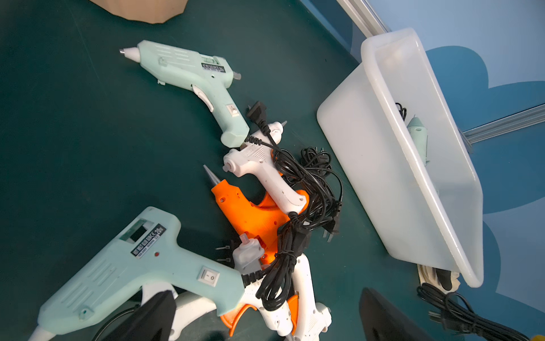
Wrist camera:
What is the projected distance from the fingertips to the white glue gun at (250,160) along the approach direction? In meters, please. Digits only. 0.141
What is the projected distance from the fingertips to the solid orange glue gun at (256,220) along the approach direction? In meters, please. Digits only. 0.107
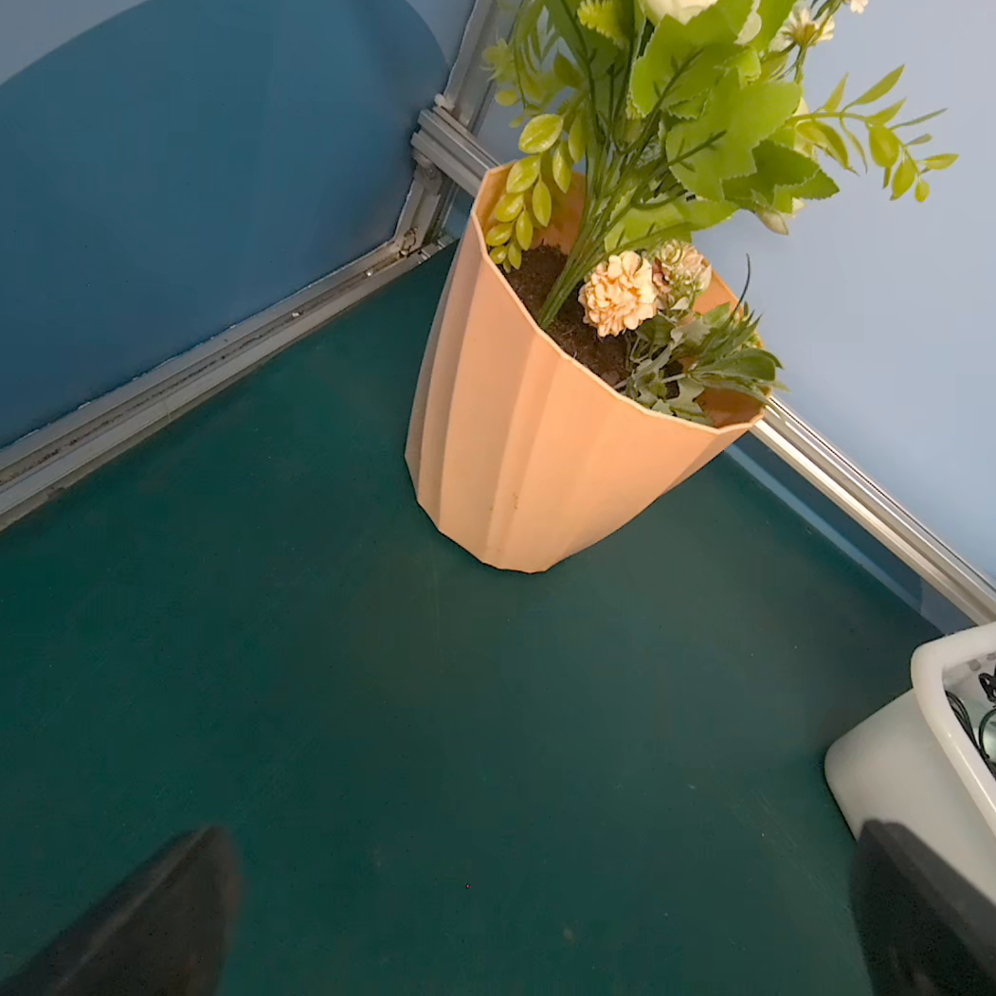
What is the projected distance from the fingertips to the flower pot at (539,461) along the approach direction? In meters, please. Digits only. 0.229
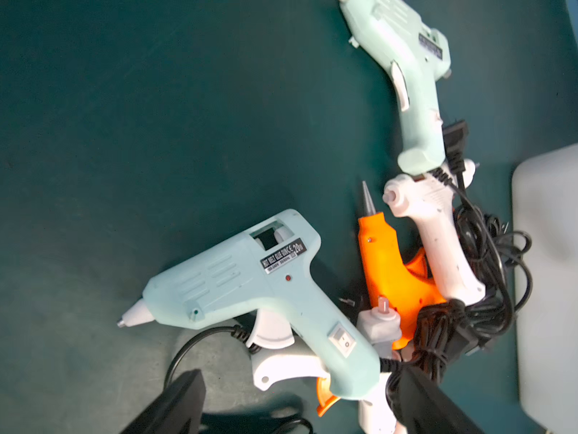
What is the projected distance from the fingertips to the white glue gun at (421,201) along the approach direction? In meters, please. Digits only. 0.112
